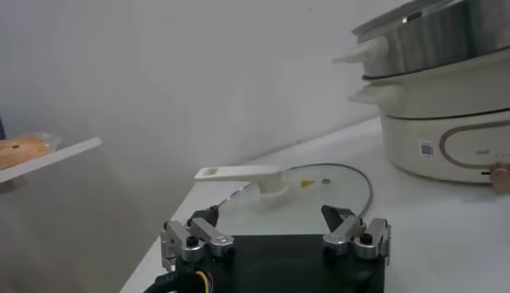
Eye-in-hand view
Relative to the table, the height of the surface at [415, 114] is 0.096 metres.
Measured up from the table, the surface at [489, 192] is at 0.000 metres.
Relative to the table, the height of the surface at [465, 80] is 0.127 metres.
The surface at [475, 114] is 0.091 metres above the table.
